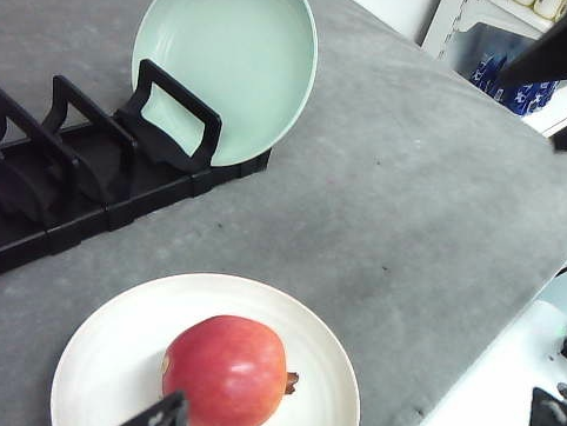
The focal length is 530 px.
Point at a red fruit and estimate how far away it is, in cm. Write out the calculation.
Pixel: (225, 360)
Edges: (191, 326), (264, 421)
Size in the image = √((264 − 191)² + (421 − 326)²) = 120 px
Real size ≈ 7.7 cm
Depth = focal length × real size / size in the image = 530 × 7.7 / 120 = 34.0 cm
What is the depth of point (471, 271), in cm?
59.0
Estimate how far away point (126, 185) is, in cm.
44.9
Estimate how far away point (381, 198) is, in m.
0.627
